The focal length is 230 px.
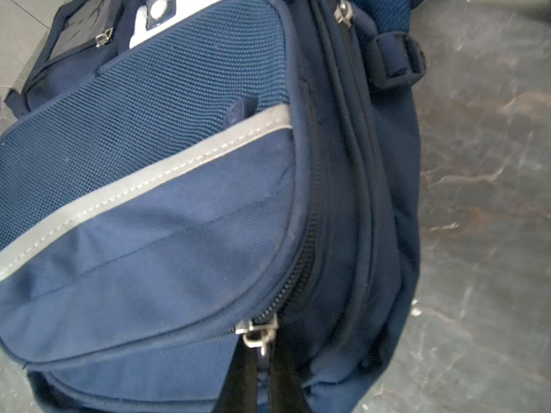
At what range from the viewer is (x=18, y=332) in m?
0.109

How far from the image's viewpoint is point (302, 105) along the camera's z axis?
0.091 m

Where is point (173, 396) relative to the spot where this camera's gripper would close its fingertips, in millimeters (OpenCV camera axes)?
(-43, 36, 15)

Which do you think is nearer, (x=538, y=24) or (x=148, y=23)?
(x=148, y=23)

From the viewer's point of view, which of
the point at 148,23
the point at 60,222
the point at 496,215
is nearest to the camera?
the point at 60,222

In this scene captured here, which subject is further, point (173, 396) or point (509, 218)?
point (509, 218)

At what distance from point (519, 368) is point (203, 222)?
21.4 cm

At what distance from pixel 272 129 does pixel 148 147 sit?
0.210 feet

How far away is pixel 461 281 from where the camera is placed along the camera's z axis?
0.170 m

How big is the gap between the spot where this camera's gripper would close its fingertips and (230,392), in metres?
0.034

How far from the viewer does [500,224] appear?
16.9 cm

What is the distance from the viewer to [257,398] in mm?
64

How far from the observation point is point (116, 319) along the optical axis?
3.66 inches

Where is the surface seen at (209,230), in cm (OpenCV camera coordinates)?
(-2.6, 0.9, 9.0)

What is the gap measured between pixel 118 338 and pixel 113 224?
4.8 centimetres

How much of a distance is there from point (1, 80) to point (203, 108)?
1.958 feet

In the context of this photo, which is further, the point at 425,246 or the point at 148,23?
the point at 425,246

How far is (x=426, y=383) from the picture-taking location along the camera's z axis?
166 mm

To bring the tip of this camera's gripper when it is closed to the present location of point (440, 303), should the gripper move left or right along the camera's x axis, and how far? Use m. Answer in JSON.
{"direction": "right", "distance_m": 0.123}

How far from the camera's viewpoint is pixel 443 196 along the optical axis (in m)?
0.180

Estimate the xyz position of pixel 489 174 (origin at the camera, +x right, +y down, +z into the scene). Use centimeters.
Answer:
(15.3, -2.2, 17.5)

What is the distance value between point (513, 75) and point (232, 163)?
224 mm

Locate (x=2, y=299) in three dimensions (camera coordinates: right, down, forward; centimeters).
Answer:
(-14.3, 4.6, 11.3)

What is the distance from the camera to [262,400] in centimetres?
6.8

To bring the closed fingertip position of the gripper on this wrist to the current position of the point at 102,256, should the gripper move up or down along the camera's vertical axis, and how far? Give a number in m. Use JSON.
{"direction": "up", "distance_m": 0.028}

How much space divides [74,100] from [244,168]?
0.373 feet

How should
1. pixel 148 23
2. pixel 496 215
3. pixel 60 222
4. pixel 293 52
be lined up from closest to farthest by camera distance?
pixel 293 52, pixel 60 222, pixel 148 23, pixel 496 215
